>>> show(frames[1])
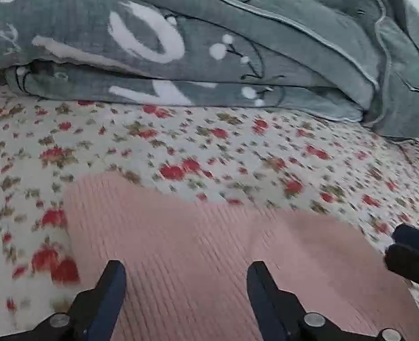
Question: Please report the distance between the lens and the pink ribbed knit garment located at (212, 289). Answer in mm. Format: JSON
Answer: {"value_mm": 138}

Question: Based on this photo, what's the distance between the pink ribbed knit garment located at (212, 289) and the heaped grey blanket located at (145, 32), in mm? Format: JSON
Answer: {"value_mm": 270}

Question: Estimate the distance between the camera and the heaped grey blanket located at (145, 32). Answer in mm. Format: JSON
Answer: {"value_mm": 278}

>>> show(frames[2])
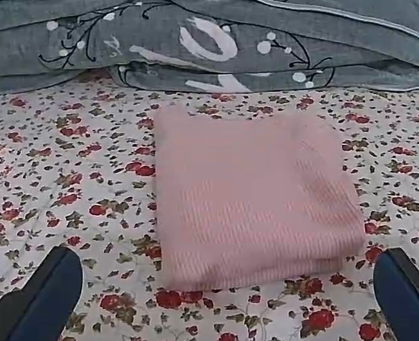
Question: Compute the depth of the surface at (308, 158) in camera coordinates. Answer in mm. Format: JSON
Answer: {"value_mm": 413}

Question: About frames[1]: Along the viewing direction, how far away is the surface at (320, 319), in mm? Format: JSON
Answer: {"value_mm": 73}

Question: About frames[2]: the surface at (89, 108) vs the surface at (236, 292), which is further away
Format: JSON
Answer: {"value": "surface at (89, 108)"}

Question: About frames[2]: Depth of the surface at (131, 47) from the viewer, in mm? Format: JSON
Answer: {"value_mm": 609}

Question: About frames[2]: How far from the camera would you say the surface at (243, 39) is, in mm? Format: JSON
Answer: {"value_mm": 622}

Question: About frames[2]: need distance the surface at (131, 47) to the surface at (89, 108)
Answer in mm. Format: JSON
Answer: {"value_mm": 122}

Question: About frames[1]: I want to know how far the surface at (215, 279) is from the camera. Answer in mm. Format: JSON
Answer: {"value_mm": 143}

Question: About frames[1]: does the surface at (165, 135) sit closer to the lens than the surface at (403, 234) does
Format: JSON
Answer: {"value": false}

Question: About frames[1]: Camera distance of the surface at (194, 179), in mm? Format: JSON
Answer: {"value_mm": 262}

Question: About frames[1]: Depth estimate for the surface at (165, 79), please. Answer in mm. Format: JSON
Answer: {"value_mm": 328}

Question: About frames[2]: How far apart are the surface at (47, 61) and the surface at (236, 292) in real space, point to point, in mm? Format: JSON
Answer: {"value_mm": 500}

